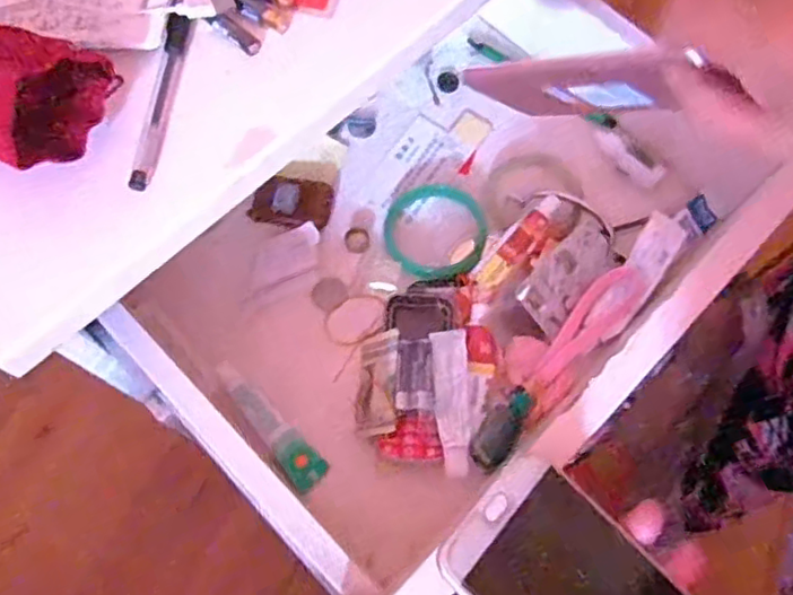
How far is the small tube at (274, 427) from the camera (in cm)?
45.8
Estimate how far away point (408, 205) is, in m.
0.52
